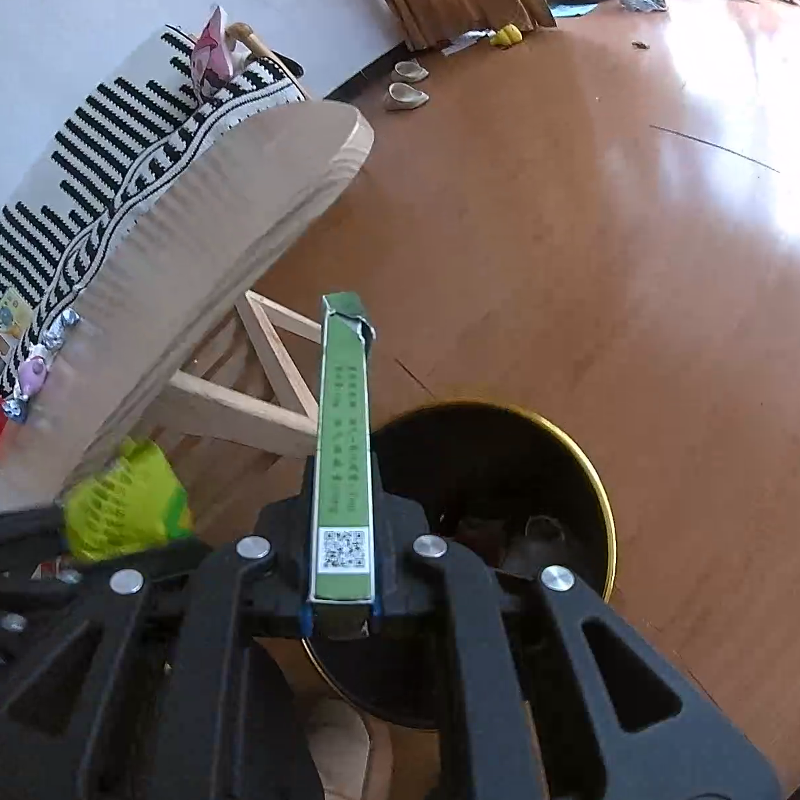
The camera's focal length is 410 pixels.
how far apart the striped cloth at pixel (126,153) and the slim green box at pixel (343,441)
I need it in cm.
Approximately 172.4 cm.
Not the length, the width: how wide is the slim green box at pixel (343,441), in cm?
Just about 1.5 cm.
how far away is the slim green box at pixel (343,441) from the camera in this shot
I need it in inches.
The camera is 4.3 in from the slim green box at pixel (343,441).
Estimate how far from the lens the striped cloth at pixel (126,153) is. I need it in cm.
It's 130.8 cm away.
